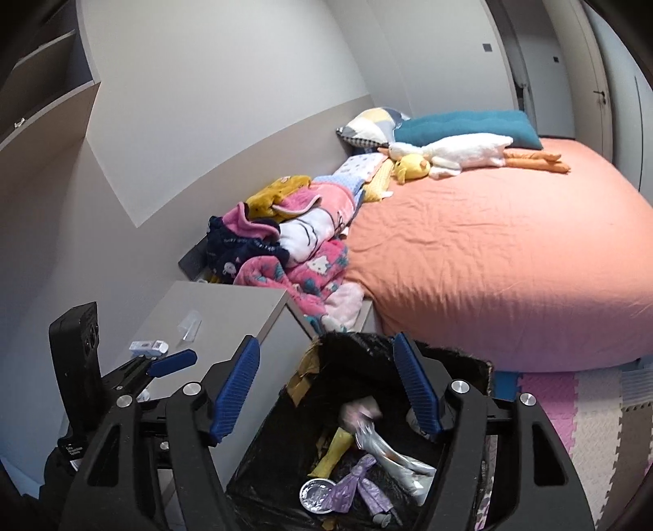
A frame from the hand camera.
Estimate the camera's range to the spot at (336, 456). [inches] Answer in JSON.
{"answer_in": 16.7}
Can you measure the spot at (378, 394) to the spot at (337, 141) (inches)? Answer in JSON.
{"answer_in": 62.6}
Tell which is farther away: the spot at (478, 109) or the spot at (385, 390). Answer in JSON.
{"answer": "spot at (478, 109)"}
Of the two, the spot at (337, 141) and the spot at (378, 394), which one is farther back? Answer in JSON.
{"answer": "spot at (337, 141)"}
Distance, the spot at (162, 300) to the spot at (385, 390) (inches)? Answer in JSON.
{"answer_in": 26.4}
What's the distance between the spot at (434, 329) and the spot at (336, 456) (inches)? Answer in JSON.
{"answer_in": 19.2}
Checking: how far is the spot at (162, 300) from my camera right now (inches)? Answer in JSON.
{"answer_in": 25.5}
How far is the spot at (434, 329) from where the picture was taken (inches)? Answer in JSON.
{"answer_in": 28.7}
